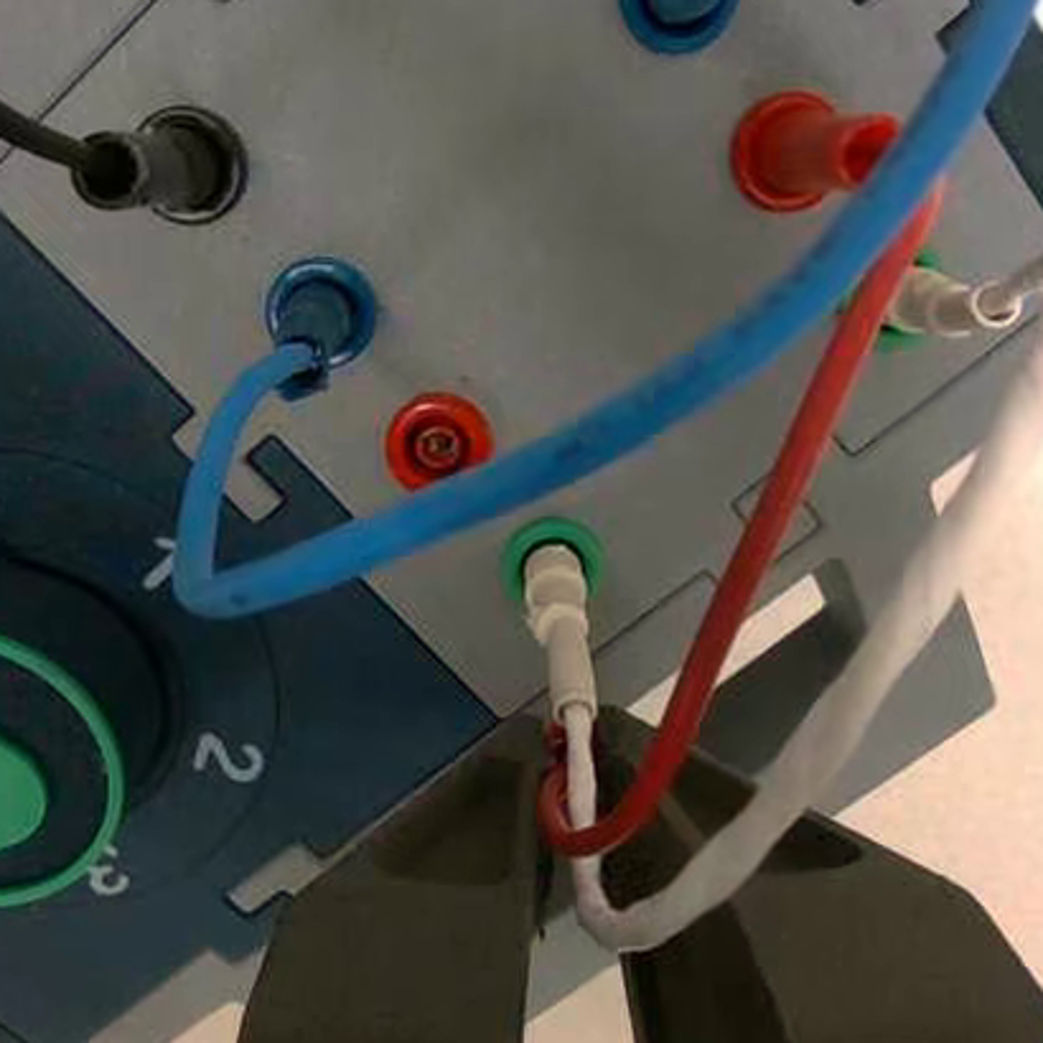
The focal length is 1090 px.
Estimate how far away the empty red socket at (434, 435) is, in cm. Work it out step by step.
Actual size ≈ 1.4 cm
Endpoints: (384, 456), (483, 416)
Apparent size = √((483 - 384)² + (456 - 416)²) = 107 px
Depth = focal length × actual size / apparent size = 1090 × 1.4 / 107 = 14.3 cm
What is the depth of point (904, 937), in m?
0.077
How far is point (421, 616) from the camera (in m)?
0.154
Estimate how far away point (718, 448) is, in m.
0.146
